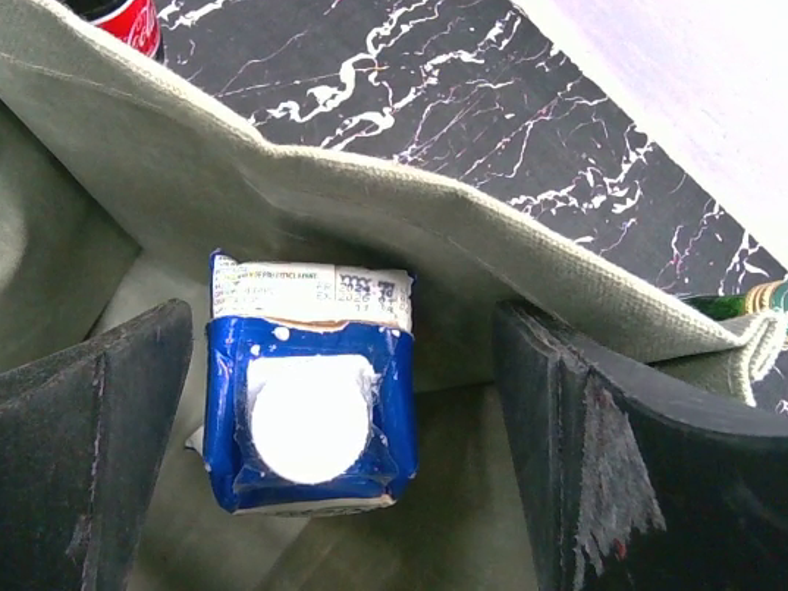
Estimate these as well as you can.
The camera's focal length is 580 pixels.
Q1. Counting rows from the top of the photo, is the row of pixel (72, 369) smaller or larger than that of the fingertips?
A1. Larger.

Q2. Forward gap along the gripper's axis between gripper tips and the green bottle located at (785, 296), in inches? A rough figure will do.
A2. 2 in.

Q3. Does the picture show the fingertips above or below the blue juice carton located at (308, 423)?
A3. Above.

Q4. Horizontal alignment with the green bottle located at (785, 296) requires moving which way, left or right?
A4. Right.

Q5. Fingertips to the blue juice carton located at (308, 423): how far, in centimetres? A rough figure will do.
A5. 3 cm.

